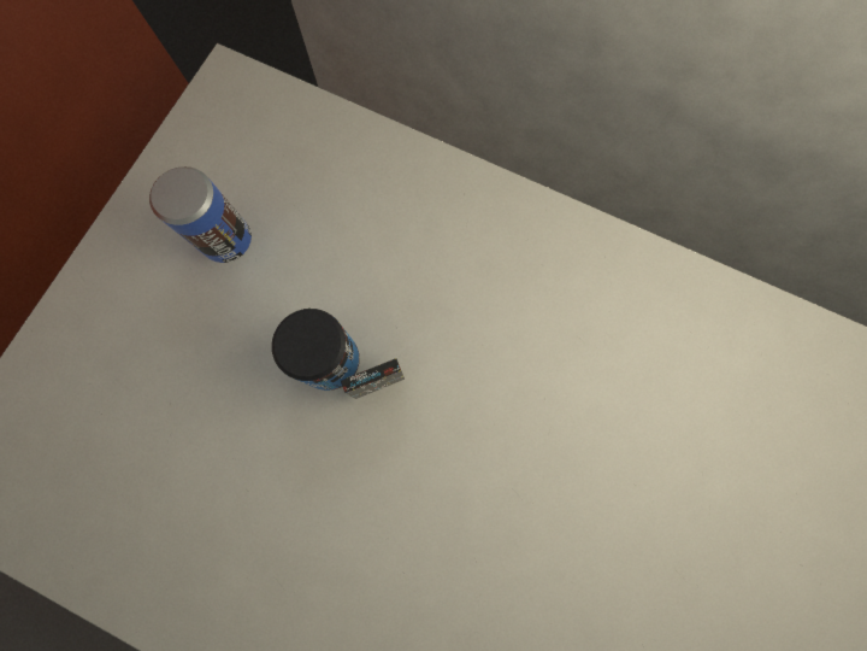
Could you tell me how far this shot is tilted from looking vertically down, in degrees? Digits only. 13
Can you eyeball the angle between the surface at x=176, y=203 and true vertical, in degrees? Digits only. 90
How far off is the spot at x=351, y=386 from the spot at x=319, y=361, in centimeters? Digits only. 4.5
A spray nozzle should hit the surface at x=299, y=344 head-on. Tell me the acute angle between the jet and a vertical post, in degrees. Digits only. 0
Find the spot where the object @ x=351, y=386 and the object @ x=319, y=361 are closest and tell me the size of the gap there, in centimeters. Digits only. 0.7
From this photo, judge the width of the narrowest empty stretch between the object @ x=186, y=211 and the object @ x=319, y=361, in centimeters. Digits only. 13.8
